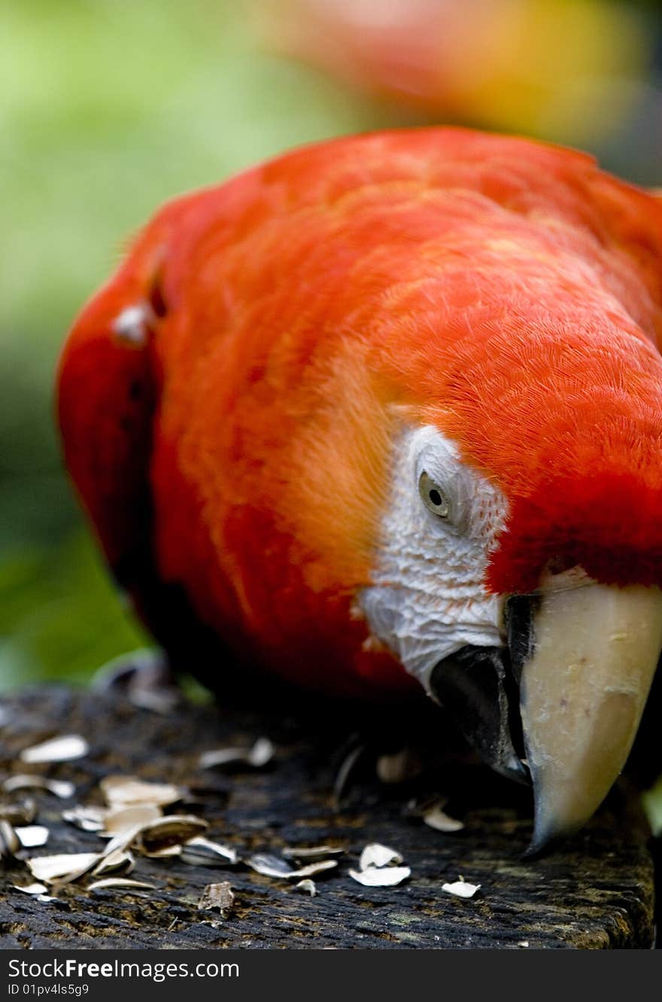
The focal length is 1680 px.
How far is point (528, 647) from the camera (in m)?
0.254
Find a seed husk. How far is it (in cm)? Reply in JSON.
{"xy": [283, 868], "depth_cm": 28.2}
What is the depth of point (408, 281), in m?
0.272
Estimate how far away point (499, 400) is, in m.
0.247
